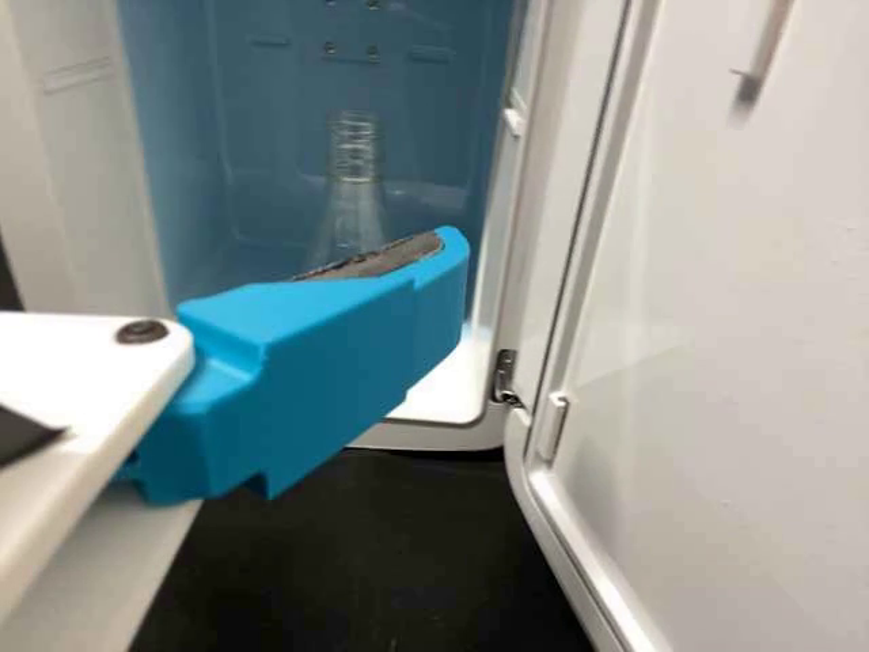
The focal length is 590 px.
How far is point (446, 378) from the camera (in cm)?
36.5
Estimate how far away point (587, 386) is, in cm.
24.8
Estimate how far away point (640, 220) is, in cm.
20.7
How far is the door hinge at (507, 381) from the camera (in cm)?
30.0
